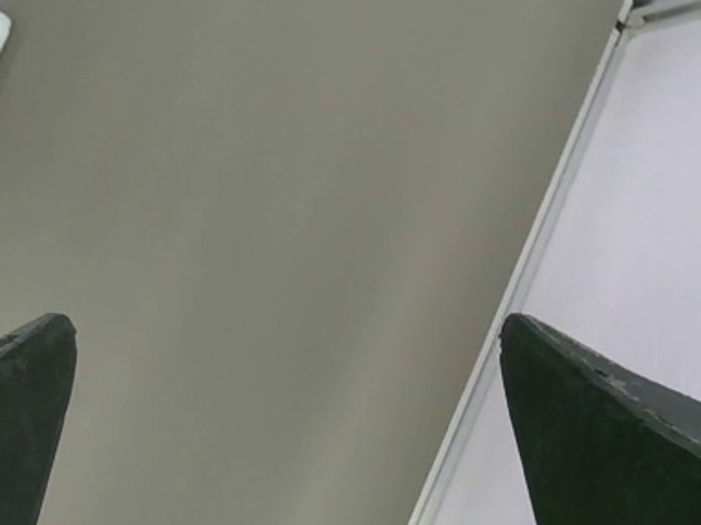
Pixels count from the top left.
distance camera pixel (x=518, y=390)
(A) 2.8 cm
(B) 14.1 cm
(C) 8.2 cm
(D) 4.8 cm
(B)
Find the real distance, not the image one, between pixel (x=55, y=342) and pixel (x=352, y=441).
(A) 49.4 cm
(B) 32.1 cm
(B)
Give the depth of pixel (x=257, y=92) relative to the camera.
(A) 17.6 cm
(B) 3.6 cm
(C) 38.6 cm
(D) 8.0 cm
(C)
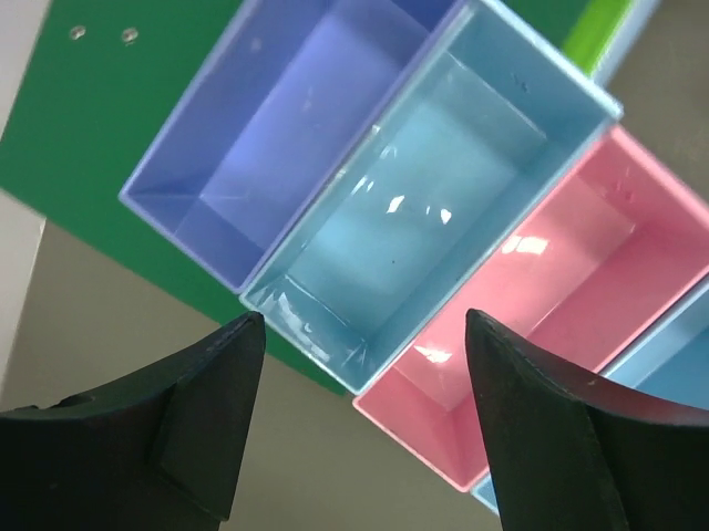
distance camera pixel (x=563, y=207)
(A) 45.2 cm
(B) 24.6 cm
(B)
Find the real distance, not the image one, between pixel (x=548, y=328) and pixel (x=602, y=269).
(A) 2.7 cm
(B) 4.5 cm
(B)
Give the depth of pixel (x=530, y=465) relative to the camera.
(A) 9.1 cm
(B) 1.1 cm
(C) 2.2 cm
(D) 4.5 cm
(A)
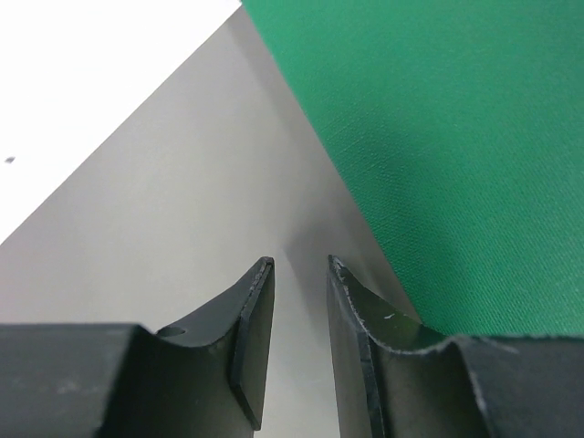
distance camera pixel (x=412, y=51)
(A) 7.9 cm
(B) 4.7 cm
(C) 13.4 cm
(C)
Find the real distance, not the image one, between pixel (x=562, y=299) and pixel (x=235, y=374).
(A) 10.7 cm
(B) 5.3 cm
(A)
Give the depth of pixel (x=435, y=221) relative to the camera.
(A) 13.1 cm
(B) 28.2 cm
(A)
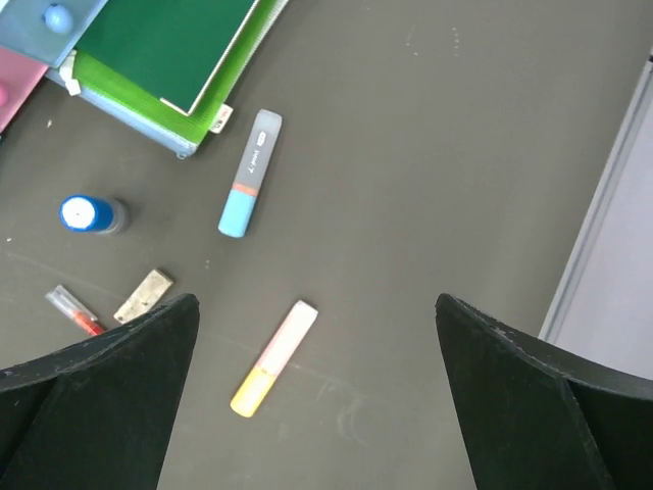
distance camera pixel (x=306, y=218)
(A) 76.9 cm
(B) 38.2 cm
(B)
Find the real distance, not the image one, between pixel (x=112, y=100) and pixel (x=284, y=203).
(A) 28.7 cm
(B) 16.8 cm
(B)
Give the depth of pixel (x=104, y=343) relative to the camera.
(A) 2.8 cm
(B) 17.5 cm
(C) 5.1 cm
(D) 9.5 cm
(D)
